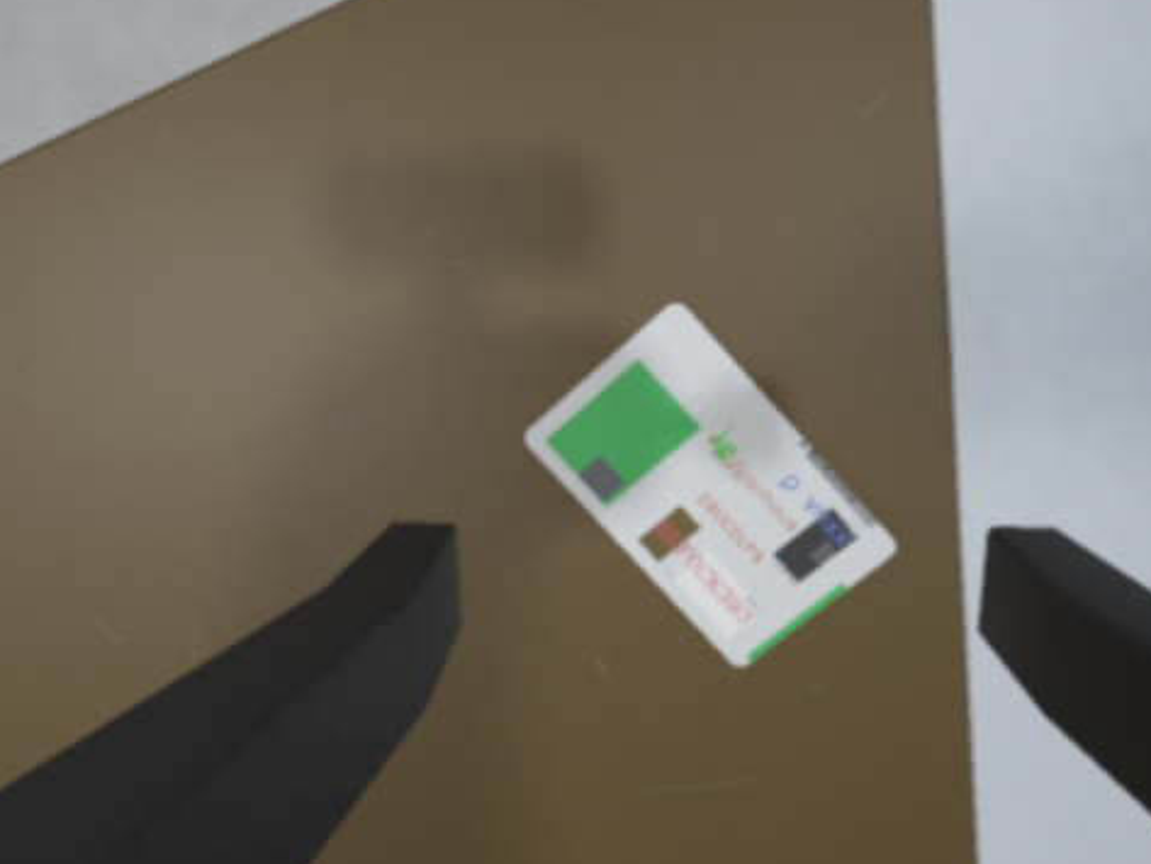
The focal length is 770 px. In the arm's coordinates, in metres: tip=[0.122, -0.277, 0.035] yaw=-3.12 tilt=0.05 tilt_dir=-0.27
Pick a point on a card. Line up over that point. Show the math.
Card: pixel (709, 487)
Where the gripper would land: (697, 392)
Error right in the picture ≈ 0.003 m
Error up in the picture ≈ -0.024 m
Picture right, in the arm's axes = (cos(yaw), sin(yaw)) = (cos(-3.12), sin(-3.12)) = (-1.000, -0.022)
Picture up, in the arm's axes = (-sin(yaw), cos(yaw)) = (0.022, -1.000)
Move = error right * picture right + error up * picture up = 0.003 * (-1.000, -0.022) + (-0.024) * (0.022, -1.000) = (-0.004, 0.024) m
Target = tip + move = (0.122, -0.277) + (-0.004, 0.024) = (0.118, -0.253) m
Distance to move = sqrt((-0.004)^2 + 0.024^2) = 0.024 m
Already lined up (within 0.02 m)? 0.024 >= 0.02, so no
